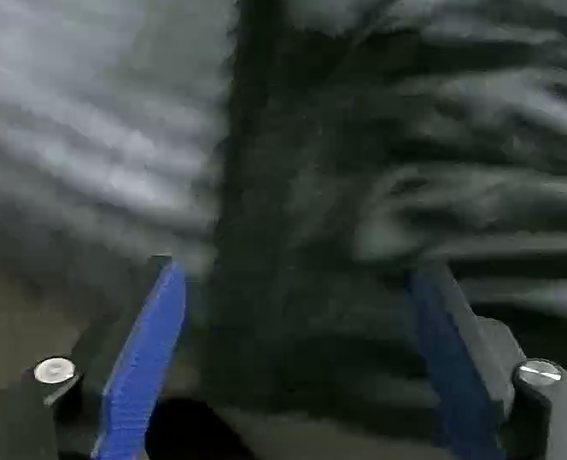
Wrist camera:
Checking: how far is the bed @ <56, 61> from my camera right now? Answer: The camera is 24.7 cm from the bed @ <56, 61>.
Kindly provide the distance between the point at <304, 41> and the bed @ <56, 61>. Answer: It's about 13.1 cm.
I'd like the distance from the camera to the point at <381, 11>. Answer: 25.7 cm.
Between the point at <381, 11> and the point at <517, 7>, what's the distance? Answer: Around 9.5 cm.
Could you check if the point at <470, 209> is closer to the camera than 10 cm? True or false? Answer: false
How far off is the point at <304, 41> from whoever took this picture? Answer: I'd say 25.2 cm.
